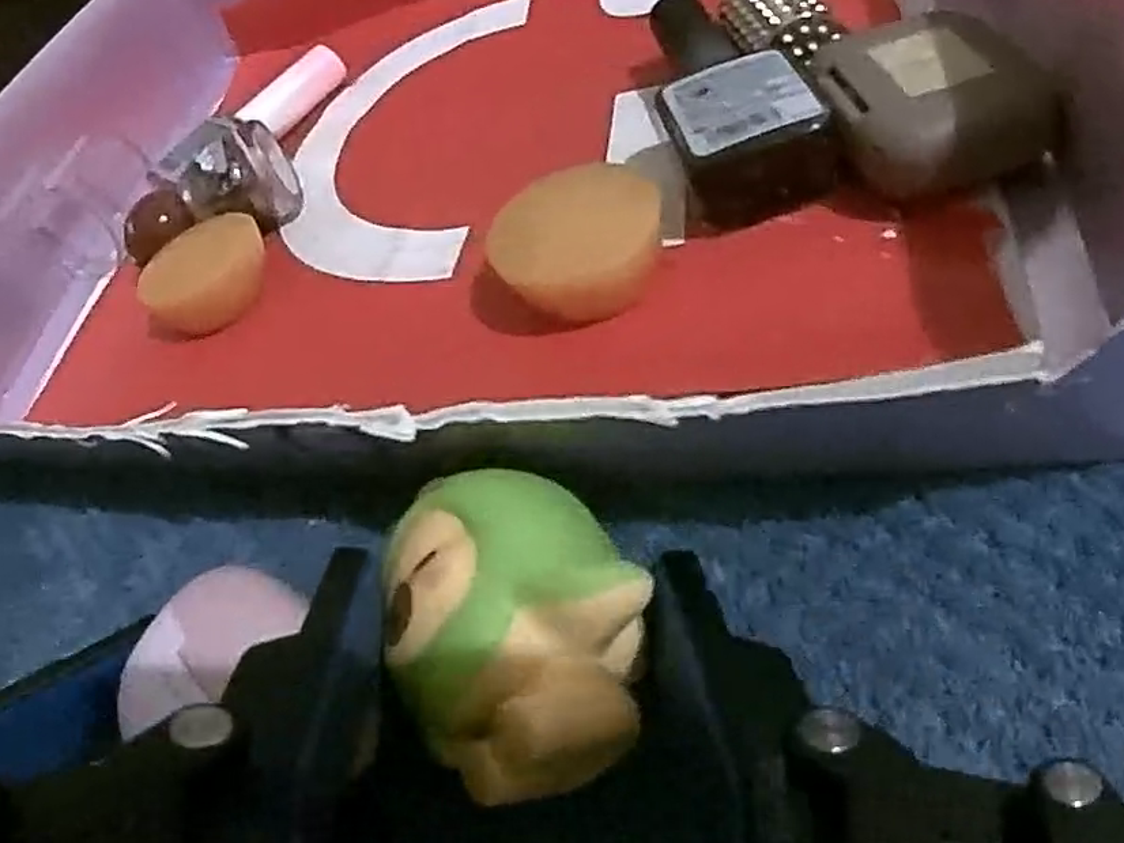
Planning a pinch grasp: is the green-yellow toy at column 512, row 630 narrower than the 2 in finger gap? yes
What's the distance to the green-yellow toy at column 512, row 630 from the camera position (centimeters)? 10
